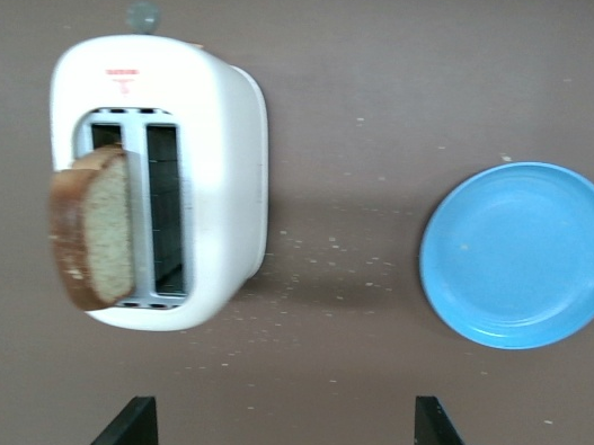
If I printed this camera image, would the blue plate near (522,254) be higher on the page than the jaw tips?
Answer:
Yes.
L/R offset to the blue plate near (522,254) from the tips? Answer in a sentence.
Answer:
To line the gripper up with the blue plate near (522,254), it needs to move 9.0 inches to the right.
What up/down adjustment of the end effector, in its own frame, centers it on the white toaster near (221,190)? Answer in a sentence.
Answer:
The end-effector-frame vertical offset from the gripper line to the white toaster near (221,190) comes out to 3.3 inches up.
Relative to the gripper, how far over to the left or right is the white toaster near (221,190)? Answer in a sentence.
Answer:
Laterally, the white toaster near (221,190) lies away from the gripper tips by 2.3 inches to the left.
